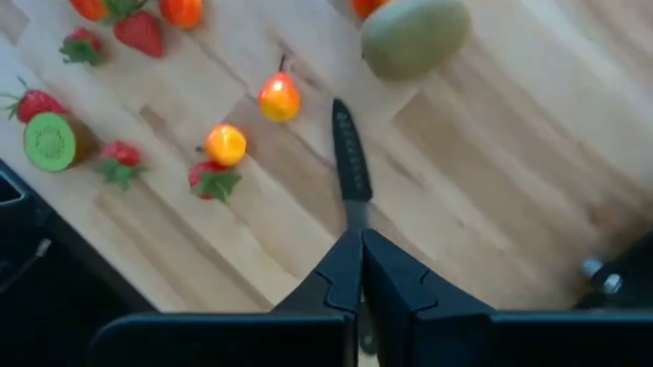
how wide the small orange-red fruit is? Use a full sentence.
The width of the small orange-red fruit is 0.033 metres.
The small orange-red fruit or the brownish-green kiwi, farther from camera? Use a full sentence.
When the small orange-red fruit and the brownish-green kiwi are compared by camera distance, the farther is the small orange-red fruit.
